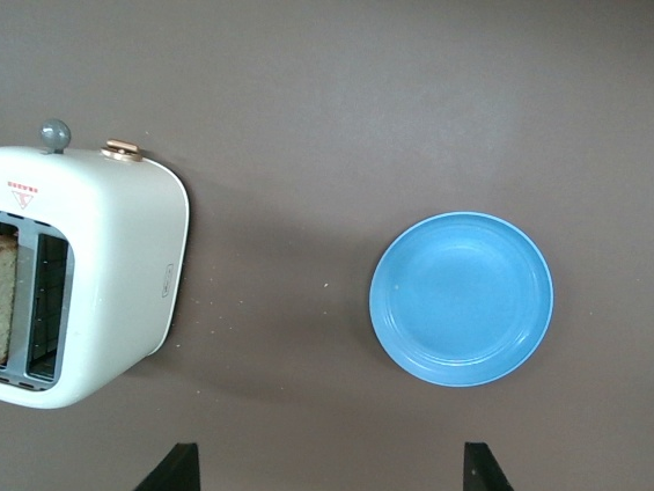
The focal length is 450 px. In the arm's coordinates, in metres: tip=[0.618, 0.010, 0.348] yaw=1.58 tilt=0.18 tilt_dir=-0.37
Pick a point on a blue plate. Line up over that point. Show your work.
Blue plate: pixel (461, 299)
Going straight down, the gripper lands at: (372, 257)
Offset right in the image ~ 0.100 m
Offset up in the image ~ -0.047 m
Image right, in the arm's axes = (cos(yaw), sin(yaw)) = (cos(1.58), sin(1.58)) = (-0.009, 1.000)
Image up, in the arm's axes = (-sin(yaw), cos(yaw)) = (-1.000, -0.009)
Move = offset right * image right + offset up * image up = 0.100 * (-0.009, 1.000) + (-0.047) * (-1.000, -0.009) = (0.046, 0.100) m
Target = tip + move = (0.618, 0.010) + (0.046, 0.100) = (0.664, 0.110) m
Distance to move = sqrt(0.046**2 + 0.100**2) = 0.110 m
Already lined up (within 0.02 m)? 0.110 >= 0.02, so no
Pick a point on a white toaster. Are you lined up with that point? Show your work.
White toaster: pixel (104, 291)
Going straight down, the gripper lands at: (372, 257)
Offset right in the image ~ -0.219 m
Offset up in the image ~ 0.005 m, ignoring height (the point only appears below the landing spot because of the viewpoint)
Image right, in the arm's axes = (cos(yaw), sin(yaw)) = (cos(1.58), sin(1.58)) = (-0.009, 1.000)
Image up, in the arm's axes = (-sin(yaw), cos(yaw)) = (-1.000, -0.009)
Move = offset right * image right + offset up * image up = -0.219 * (-0.009, 1.000) + 0.005 * (-1.000, -0.009) = (-0.003, -0.219) m
Target = tip + move = (0.618, 0.010) + (-0.003, -0.219) = (0.615, -0.209) m
Distance to move = sqrt((-0.003)**2 + (-0.219)**2) = 0.219 m
Lined up (within 0.02 m)? 0.219 >= 0.02, so no
